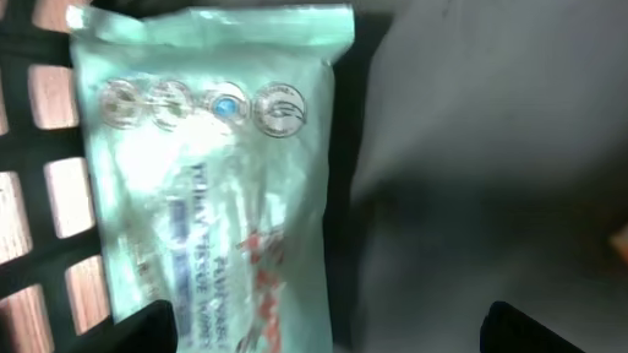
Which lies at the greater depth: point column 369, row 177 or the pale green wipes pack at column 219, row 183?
point column 369, row 177

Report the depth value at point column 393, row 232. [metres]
0.13 m

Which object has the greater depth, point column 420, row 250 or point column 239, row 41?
point column 420, row 250

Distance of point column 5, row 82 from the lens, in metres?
0.11 m

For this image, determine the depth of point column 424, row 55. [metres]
0.12 m

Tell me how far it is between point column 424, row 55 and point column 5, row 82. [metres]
0.12 m

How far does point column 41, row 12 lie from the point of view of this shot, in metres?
0.11 m

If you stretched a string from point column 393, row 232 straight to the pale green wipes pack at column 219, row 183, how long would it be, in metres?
0.06 m

